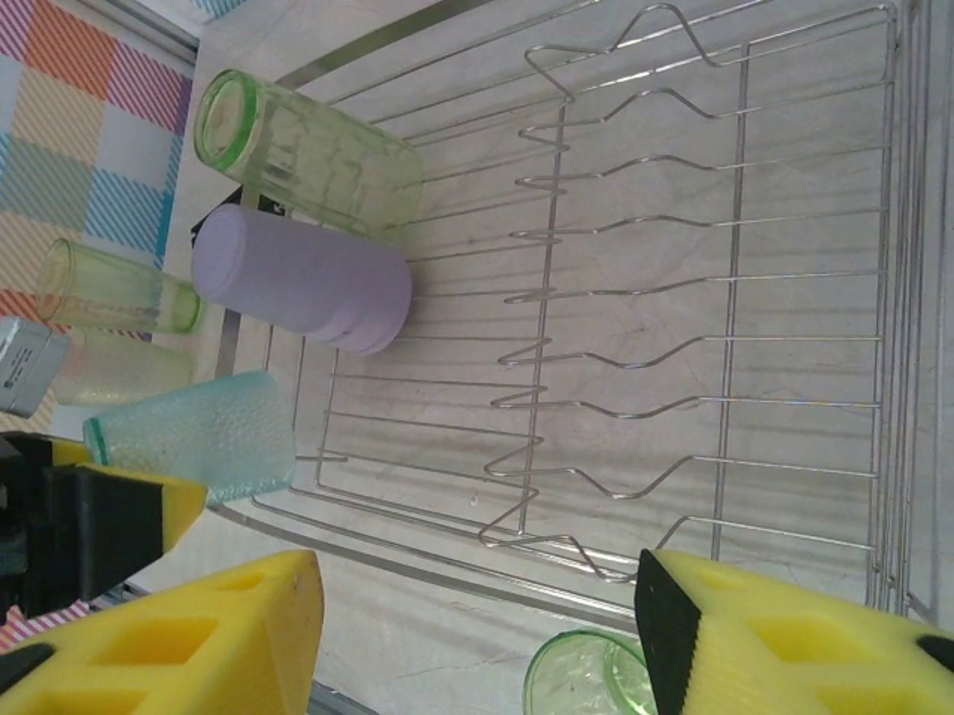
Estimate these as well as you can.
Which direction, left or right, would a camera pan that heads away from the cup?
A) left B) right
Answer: B) right
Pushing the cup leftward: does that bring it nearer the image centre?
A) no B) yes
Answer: A) no
